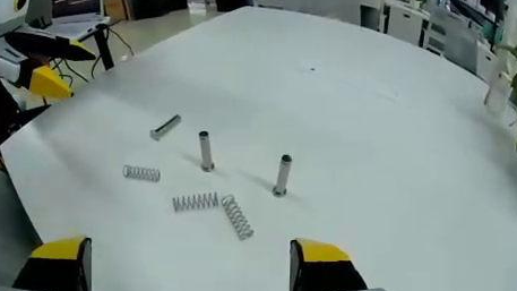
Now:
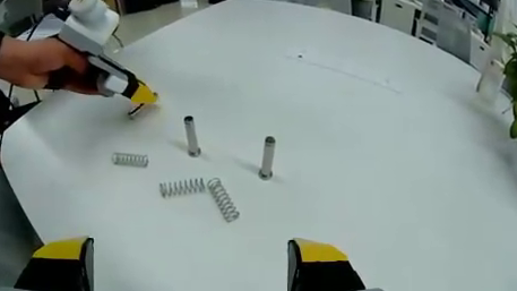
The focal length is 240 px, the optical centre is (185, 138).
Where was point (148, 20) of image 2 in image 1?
[156, 27]
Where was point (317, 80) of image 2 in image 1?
[329, 95]
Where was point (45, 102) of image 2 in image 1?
[54, 108]
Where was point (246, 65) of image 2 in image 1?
[258, 77]
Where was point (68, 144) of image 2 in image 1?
[77, 153]
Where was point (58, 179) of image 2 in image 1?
[66, 189]
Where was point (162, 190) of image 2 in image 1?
[174, 204]
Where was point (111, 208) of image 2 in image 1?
[122, 222]
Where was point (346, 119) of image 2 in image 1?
[359, 135]
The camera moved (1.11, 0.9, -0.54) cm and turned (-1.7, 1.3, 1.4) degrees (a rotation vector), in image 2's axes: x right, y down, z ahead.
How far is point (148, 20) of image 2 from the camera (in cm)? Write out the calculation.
In image 1: (156, 27)
Lens distortion: too large to triangulate
Estimated depth ≈ 377.1 cm
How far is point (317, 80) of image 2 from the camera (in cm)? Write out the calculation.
In image 1: (329, 95)
Lens distortion: too large to triangulate
Estimated depth ≈ 40.7 cm
